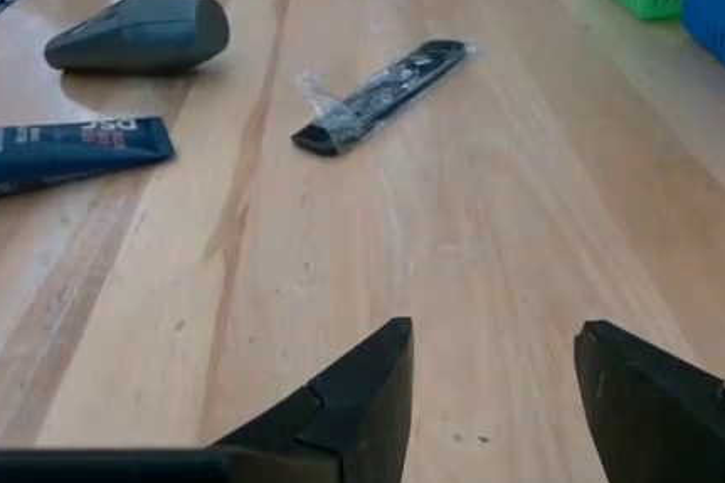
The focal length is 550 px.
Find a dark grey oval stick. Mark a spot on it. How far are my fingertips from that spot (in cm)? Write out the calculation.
Where the fingertips would meet: pixel (494, 340), depth ≈ 10.9 cm
Dark grey oval stick: pixel (143, 29), depth ≈ 28.8 cm
Ahead = object depth - fingertip depth = 28.8 - 10.9 = 17.9 cm
Right of the fingertips ≈ -16.8 cm
Down from the fingertips ≈ -13.4 cm
Total distance = √(ahead² + right² + down²) = √(17.9² + (-16.8)² + (-13.4)²) = 28.0 cm
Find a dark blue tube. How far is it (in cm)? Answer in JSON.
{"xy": [36, 159], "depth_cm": 22.8}
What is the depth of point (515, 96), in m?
0.277
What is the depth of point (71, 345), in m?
0.173
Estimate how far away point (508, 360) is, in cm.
15.9
